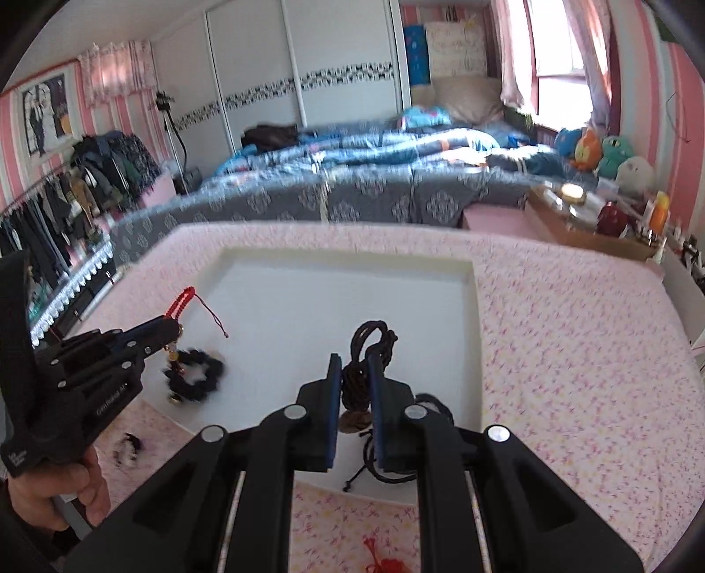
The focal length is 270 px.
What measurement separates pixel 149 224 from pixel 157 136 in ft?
9.220

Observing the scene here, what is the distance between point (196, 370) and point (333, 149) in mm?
1475

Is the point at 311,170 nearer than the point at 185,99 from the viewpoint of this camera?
Yes

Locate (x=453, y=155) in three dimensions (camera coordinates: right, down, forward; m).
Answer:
(0.459, -0.611, 1.072)

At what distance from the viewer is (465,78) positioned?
1704mm

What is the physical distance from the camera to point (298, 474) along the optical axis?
162mm

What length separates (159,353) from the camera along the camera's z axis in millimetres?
261

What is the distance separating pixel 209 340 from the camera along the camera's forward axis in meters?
0.272

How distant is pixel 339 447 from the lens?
0.580 feet

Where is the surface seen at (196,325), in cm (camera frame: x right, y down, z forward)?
(-19.3, 4.5, 29.1)

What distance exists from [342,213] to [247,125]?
8.521 ft

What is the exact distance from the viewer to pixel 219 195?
0.820m

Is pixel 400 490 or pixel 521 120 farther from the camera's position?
pixel 521 120

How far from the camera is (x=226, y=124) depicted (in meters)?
2.429

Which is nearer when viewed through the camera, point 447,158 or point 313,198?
point 313,198

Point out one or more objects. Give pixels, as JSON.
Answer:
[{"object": "black beaded bracelet", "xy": [196, 375]}, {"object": "dark cord bracelet", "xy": [372, 342]}]

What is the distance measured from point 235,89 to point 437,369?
128.06 inches

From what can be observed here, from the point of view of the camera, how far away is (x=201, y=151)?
8.850 feet
